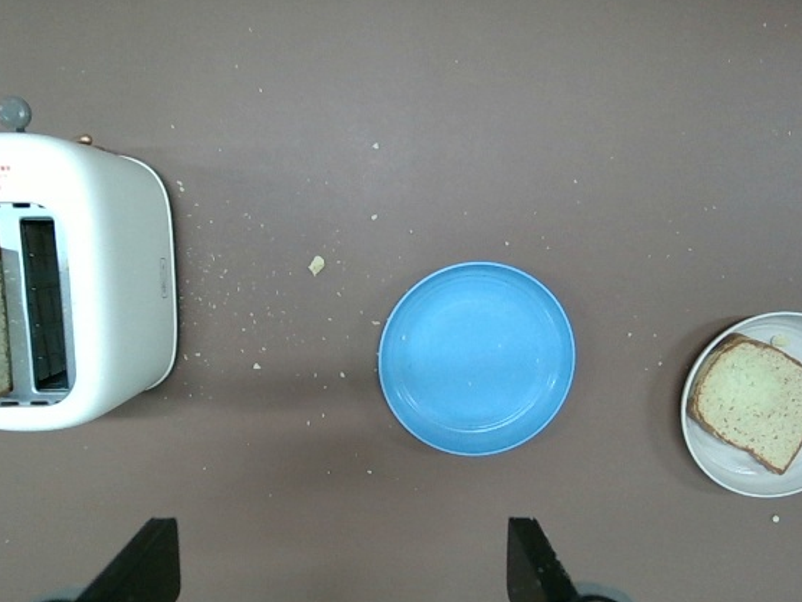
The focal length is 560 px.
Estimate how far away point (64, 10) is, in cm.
52.9
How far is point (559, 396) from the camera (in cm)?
57.1
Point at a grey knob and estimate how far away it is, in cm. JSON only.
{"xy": [16, 114], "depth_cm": 40.7}
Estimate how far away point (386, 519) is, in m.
0.605
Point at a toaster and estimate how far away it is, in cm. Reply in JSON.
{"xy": [77, 212], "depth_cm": 40.0}
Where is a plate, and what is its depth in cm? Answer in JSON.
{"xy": [477, 349], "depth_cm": 57.8}
